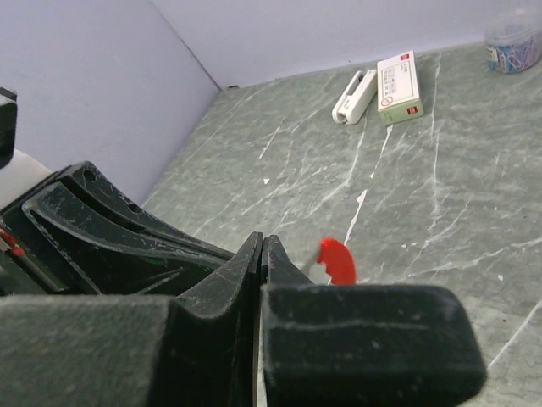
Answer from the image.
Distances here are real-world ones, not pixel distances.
The point at (x=48, y=67) and the point at (x=221, y=241) sit about 18 inches from each other.
The point at (x=102, y=200) and the point at (x=356, y=137) sit about 16 inches from each other.
The point at (x=69, y=270) and the point at (x=207, y=195) sit about 17 inches from each other.
Measured from the camera, the farther of the point at (x=48, y=67) and the point at (x=356, y=137) is the point at (x=48, y=67).
The point at (x=69, y=270) has a depth from the camera of 7 inches.
The point at (x=102, y=200) is at a depth of 8 inches.
